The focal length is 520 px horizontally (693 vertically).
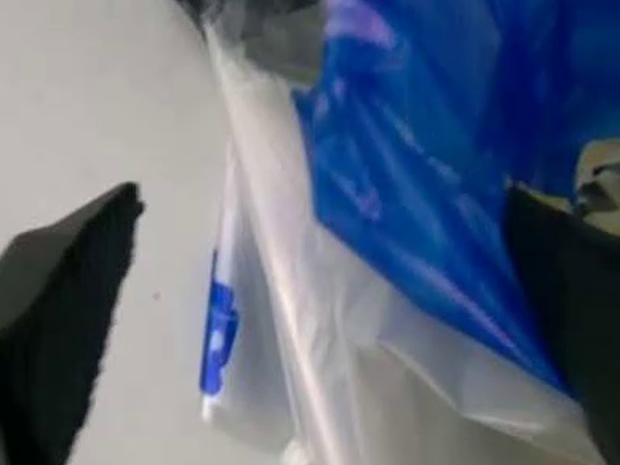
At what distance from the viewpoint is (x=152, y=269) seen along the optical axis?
262 mm

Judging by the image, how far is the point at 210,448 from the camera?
265 mm

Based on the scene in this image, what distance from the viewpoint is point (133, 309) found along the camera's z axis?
0.264m

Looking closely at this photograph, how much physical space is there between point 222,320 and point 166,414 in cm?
5.5

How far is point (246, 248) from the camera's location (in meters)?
0.247

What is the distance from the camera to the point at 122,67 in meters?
0.257

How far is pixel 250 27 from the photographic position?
21.9 centimetres

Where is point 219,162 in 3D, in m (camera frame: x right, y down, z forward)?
(-0.046, -0.026, 0.255)

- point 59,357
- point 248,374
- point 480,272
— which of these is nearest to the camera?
point 59,357

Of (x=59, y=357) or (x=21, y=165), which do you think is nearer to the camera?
(x=59, y=357)

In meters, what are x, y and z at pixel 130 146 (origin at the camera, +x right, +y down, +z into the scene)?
(-0.093, -0.033, 0.259)

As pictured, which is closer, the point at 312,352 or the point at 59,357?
the point at 59,357

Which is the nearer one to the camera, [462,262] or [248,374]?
[462,262]

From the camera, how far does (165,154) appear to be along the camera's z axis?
0.257 metres

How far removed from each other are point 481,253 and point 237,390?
15.7 centimetres

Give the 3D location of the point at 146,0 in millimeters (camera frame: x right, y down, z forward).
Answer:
(-83, -88, 254)

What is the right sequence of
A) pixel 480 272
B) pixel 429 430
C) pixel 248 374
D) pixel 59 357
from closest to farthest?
1. pixel 59 357
2. pixel 480 272
3. pixel 429 430
4. pixel 248 374

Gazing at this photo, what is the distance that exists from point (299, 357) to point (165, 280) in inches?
3.48

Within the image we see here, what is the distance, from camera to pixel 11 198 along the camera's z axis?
0.266 meters

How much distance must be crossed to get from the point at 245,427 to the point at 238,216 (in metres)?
0.079

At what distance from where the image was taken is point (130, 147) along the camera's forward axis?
0.259 metres

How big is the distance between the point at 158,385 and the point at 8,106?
0.138 meters
